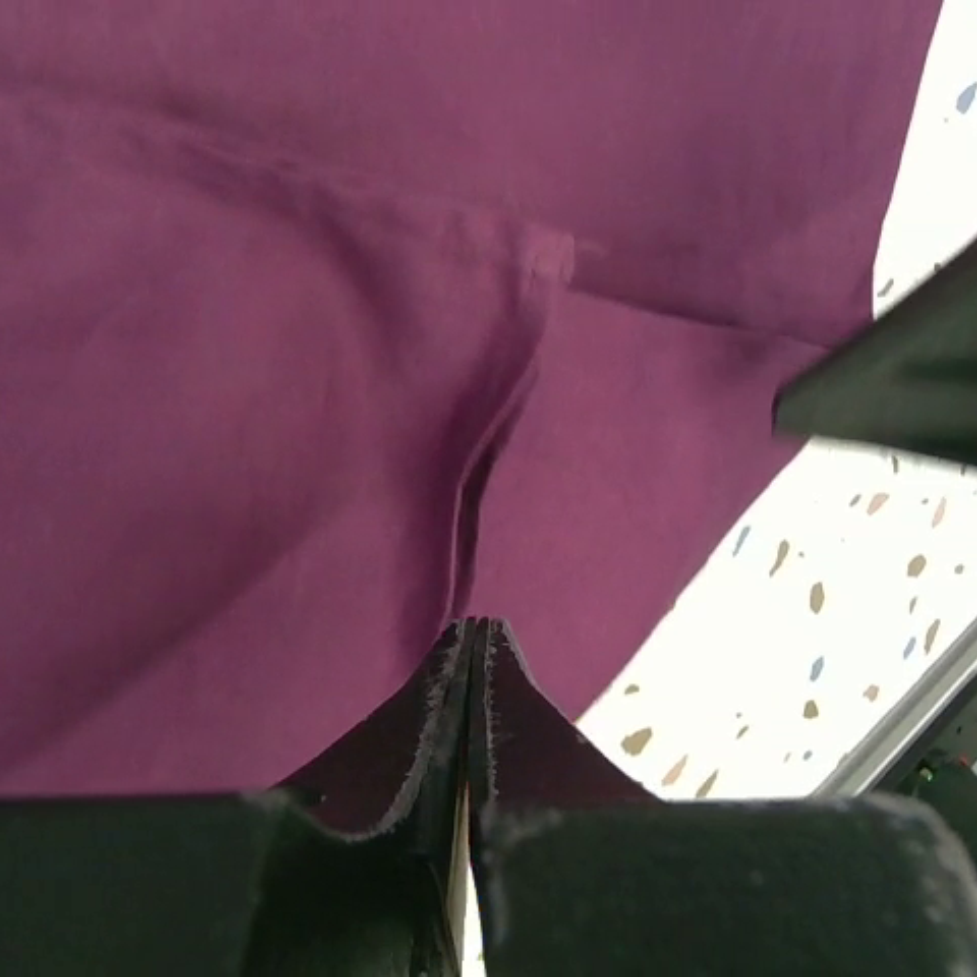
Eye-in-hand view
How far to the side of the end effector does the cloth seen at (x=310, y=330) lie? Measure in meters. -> For the cloth seen at (x=310, y=330): 0.047 meters left.
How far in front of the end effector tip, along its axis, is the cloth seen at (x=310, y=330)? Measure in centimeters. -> 9.0 centimeters from the fingertips.
